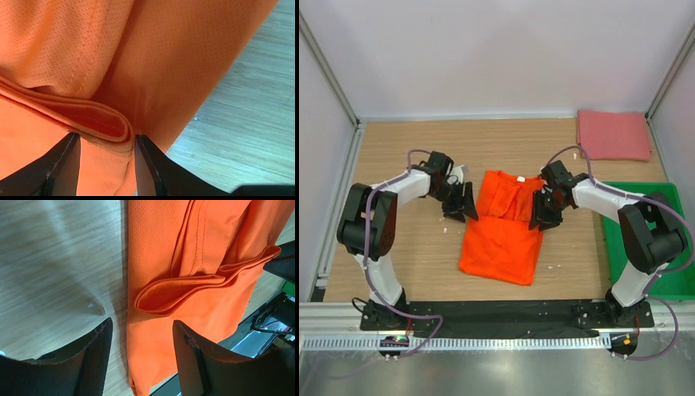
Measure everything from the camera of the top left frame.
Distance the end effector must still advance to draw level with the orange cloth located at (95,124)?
Approx. 6 millimeters.
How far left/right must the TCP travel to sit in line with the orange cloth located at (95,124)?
Roughly 5 millimeters to the left for the orange cloth located at (95,124).
